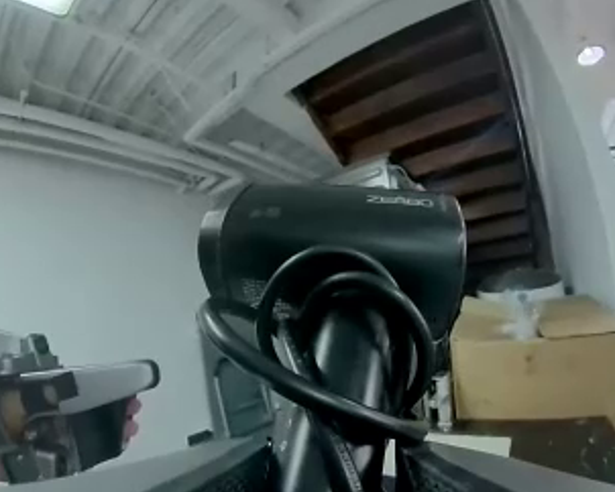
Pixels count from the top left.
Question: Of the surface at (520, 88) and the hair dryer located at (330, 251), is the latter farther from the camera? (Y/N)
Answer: N

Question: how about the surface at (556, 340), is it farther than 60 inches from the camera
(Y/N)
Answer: N

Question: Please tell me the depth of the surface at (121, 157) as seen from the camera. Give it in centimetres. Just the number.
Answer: 227.9

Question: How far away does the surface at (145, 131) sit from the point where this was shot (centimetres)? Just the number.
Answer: 242.8

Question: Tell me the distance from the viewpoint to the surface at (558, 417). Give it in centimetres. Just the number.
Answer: 65.4

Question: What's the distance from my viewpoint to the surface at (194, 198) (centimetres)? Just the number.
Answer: 289.0

